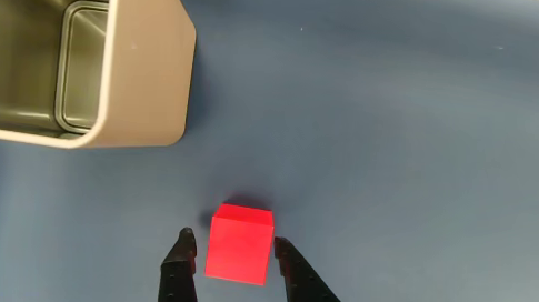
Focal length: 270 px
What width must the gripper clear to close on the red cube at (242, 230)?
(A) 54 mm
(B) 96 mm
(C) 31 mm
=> (C) 31 mm
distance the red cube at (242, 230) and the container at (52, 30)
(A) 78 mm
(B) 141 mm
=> (B) 141 mm
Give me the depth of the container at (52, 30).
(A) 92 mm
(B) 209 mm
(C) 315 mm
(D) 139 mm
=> (D) 139 mm
